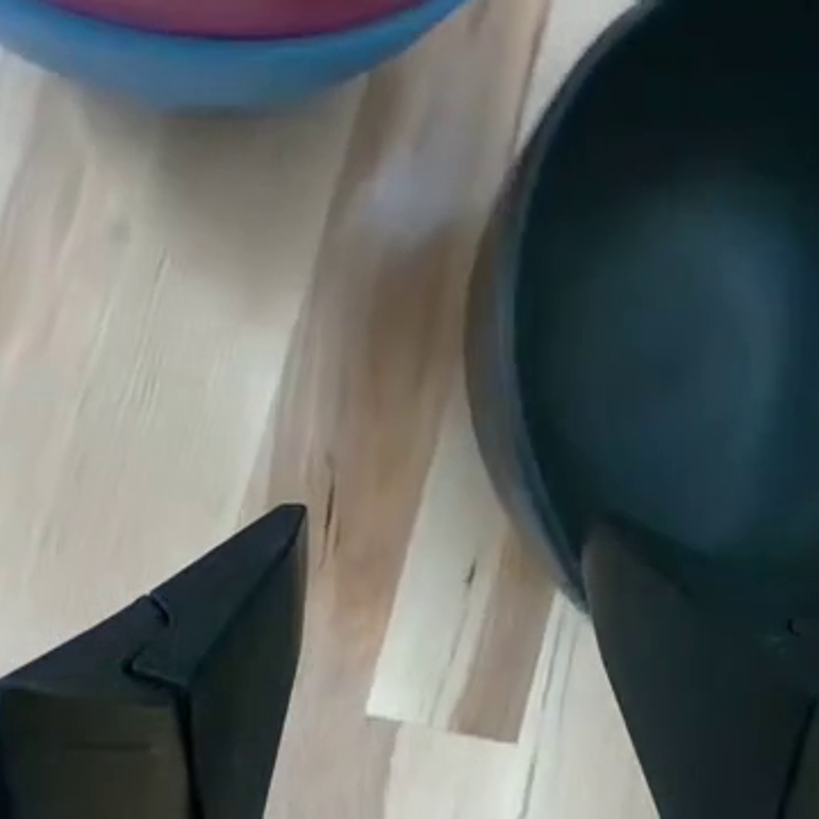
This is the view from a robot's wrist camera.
Query: Please give the horizontal and the vertical move that line up the jaws with the black round bowl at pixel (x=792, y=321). Give it in cm. Positive means right and down.
Result: [9.9, -1.1]
Query: Along the approach direction, how far is the black round bowl past the fingertips, in cm?
Result: 10.1
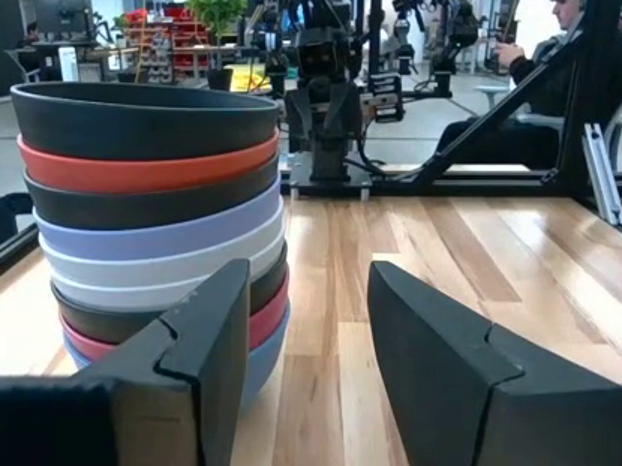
Query: Please give the horizontal and the vertical move that line up the jaws with the black round bowl at pixel (x=87, y=120). Give it in cm. Positive means right and down.
Result: [-9.5, -1.5]
Query: Along the approach direction, how far is the black round bowl at pixel (x=87, y=120) past the fingertips, in cm?
Result: 12.2
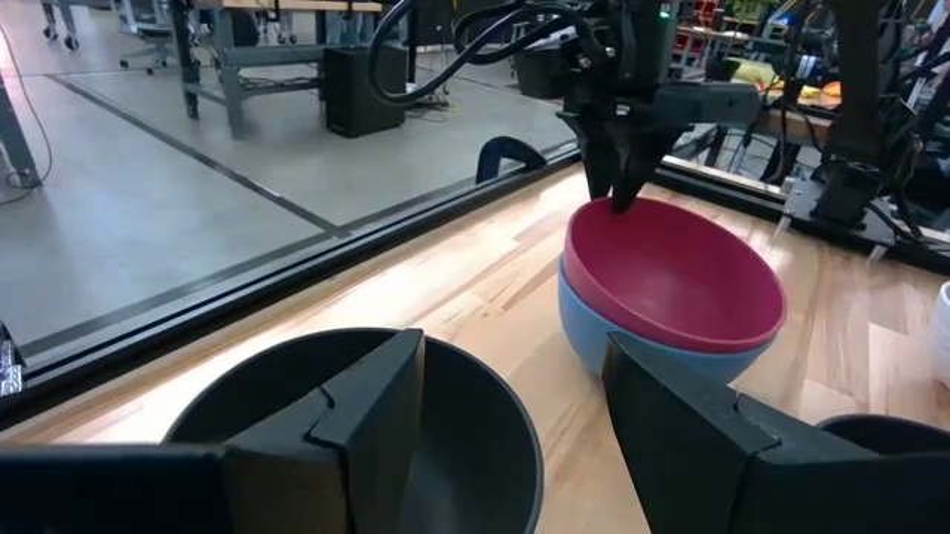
Query: Please give the horizontal and the vertical move that line up the jaws with the black round bowl at pixel (x=477, y=472). Give it in cm. Count right and down as positive.
Result: [-1.1, 12.5]
Query: Along the approach direction, how far is the blue bowl at pixel (x=585, y=327) past the fingertips, in cm?
Result: 18.6
